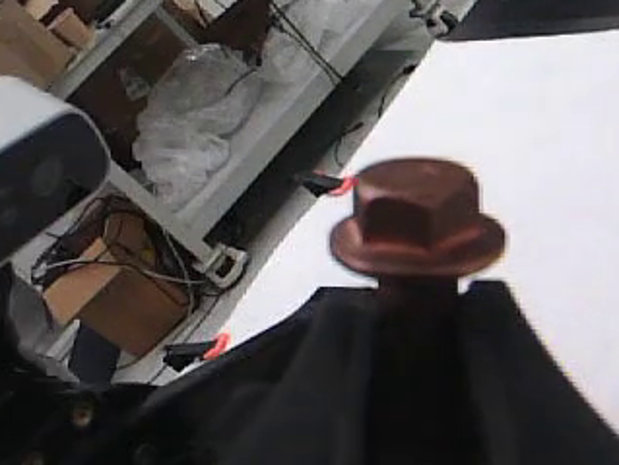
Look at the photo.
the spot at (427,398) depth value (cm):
11.0
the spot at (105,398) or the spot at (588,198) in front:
spot at (105,398)
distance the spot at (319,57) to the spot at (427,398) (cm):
278.9
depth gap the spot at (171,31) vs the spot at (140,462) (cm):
279.5
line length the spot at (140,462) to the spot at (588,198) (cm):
38.6
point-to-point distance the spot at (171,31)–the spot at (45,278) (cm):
83.4
